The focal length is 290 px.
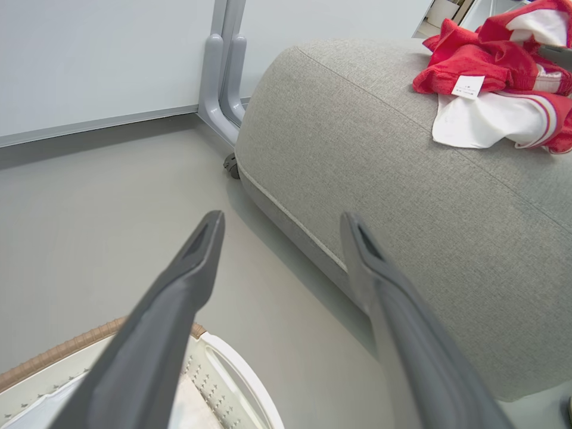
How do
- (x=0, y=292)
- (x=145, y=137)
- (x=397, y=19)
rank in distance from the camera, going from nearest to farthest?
(x=0, y=292)
(x=145, y=137)
(x=397, y=19)

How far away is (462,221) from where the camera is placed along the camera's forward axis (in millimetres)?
313

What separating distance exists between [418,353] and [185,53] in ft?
2.119

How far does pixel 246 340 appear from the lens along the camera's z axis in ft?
1.407

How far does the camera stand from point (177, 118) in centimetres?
73.6

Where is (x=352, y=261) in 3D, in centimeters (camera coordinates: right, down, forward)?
(2.1, 1.5, 9.5)

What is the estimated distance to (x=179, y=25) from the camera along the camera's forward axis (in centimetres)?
50.9

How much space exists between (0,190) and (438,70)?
0.664 metres

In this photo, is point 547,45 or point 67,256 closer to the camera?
point 547,45

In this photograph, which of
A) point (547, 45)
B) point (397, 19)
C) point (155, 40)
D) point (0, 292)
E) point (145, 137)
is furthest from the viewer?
point (397, 19)

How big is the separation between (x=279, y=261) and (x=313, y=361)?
0.177 meters

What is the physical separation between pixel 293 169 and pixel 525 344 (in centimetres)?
33.8

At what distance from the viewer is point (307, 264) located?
0.563 meters

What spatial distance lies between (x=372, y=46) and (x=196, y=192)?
15.87 inches

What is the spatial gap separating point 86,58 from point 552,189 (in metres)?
0.646

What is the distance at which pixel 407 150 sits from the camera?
33.1 cm

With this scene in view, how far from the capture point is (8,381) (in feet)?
0.664

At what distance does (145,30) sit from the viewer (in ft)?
1.548

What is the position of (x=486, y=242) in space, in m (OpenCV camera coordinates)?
(0.207, 0.029, 0.306)

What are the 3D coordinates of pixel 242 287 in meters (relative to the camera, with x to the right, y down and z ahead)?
(-0.071, 0.121, 0.484)

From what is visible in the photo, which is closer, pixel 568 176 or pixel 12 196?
pixel 568 176

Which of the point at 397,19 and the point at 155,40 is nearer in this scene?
the point at 155,40

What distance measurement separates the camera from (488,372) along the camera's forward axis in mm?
354
